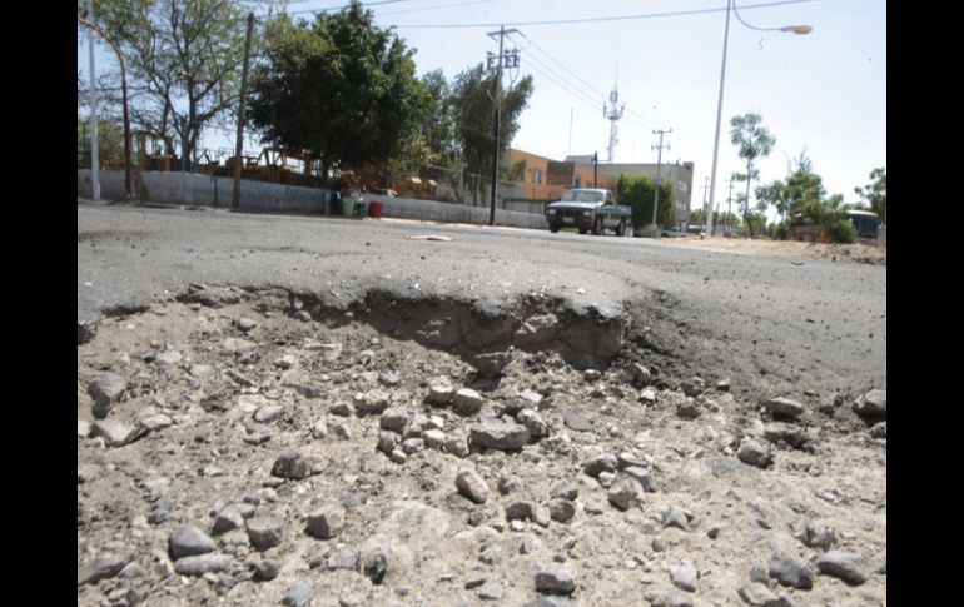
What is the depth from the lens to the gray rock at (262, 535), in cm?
203.3
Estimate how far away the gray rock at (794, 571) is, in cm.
206.2
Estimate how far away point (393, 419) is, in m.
2.701
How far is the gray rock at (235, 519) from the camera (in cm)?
208.6
